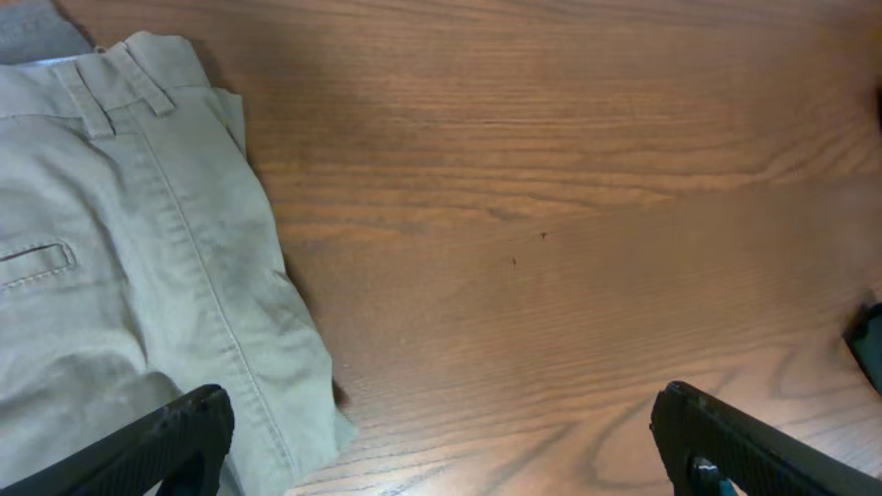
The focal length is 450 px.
Distance from the claw tips to the khaki shorts at (152, 303) is estimated at 21.1 cm.
